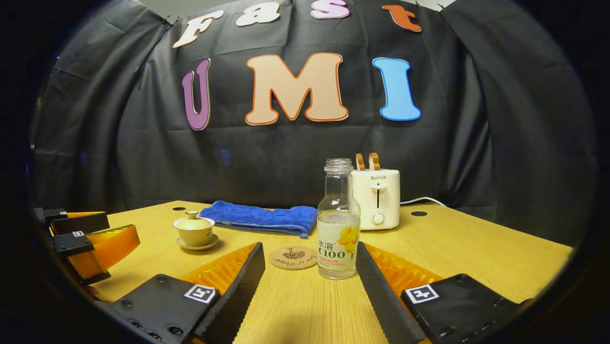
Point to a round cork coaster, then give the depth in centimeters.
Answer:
[293,257], 35.4 centimeters

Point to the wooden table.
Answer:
[468, 249]

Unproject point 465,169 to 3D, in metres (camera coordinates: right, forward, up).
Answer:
(0.702, 0.618, 0.003)

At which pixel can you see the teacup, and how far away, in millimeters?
(194, 230), 340 millimeters

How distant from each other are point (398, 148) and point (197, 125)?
0.816 meters

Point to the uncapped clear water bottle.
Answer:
[337, 225]

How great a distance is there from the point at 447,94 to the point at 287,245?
91.6 cm

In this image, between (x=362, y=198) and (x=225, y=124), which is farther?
(x=225, y=124)

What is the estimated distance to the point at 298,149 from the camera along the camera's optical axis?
70.2 cm

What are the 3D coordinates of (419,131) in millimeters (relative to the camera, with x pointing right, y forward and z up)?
(455, 643, 181)

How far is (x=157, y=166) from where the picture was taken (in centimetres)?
66.4

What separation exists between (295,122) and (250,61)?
0.397 m

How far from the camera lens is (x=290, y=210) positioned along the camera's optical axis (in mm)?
592

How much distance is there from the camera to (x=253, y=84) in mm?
690

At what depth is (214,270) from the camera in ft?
0.328

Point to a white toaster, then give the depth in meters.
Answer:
[376, 197], 0.455 meters

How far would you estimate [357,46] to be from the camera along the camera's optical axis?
644 millimetres

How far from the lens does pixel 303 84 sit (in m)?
0.673

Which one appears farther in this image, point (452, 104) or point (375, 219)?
point (452, 104)

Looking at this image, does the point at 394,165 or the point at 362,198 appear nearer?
the point at 362,198

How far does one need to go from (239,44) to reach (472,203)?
4.624 ft

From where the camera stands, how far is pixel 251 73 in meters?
0.688
